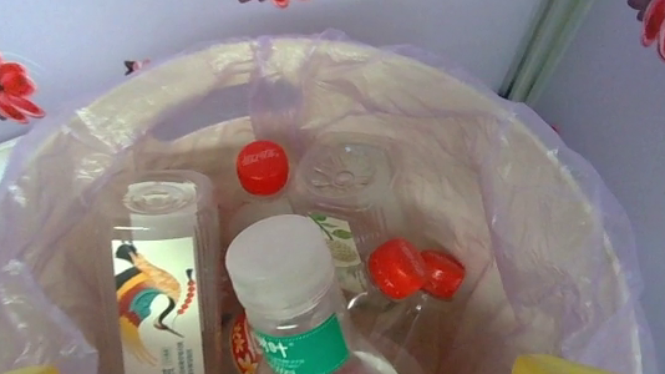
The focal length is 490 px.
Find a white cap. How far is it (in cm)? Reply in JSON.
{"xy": [279, 263], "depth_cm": 18.0}
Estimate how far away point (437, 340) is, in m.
0.302
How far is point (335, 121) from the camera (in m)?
0.258
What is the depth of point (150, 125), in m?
0.250
